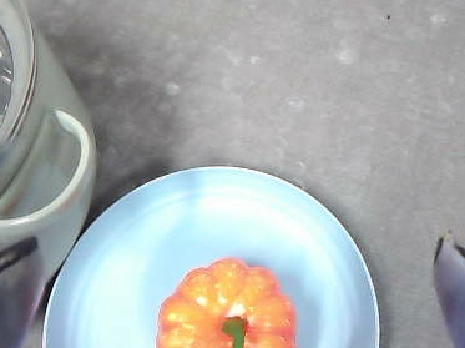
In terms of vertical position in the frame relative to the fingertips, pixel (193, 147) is further up.
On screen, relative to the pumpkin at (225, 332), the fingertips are higher.
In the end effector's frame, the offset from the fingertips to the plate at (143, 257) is 7 cm left, 14 cm down and 21 cm forward.
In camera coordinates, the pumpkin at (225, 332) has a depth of 30 cm.
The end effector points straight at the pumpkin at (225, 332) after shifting 1 cm left and 13 cm down.
